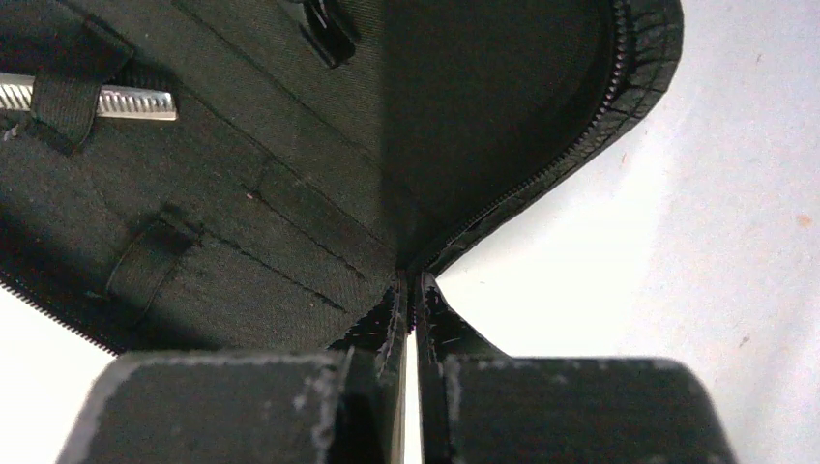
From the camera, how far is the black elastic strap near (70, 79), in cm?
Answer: Maybe 12.6 cm.
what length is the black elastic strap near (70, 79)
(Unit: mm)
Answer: I'd say 41 mm.
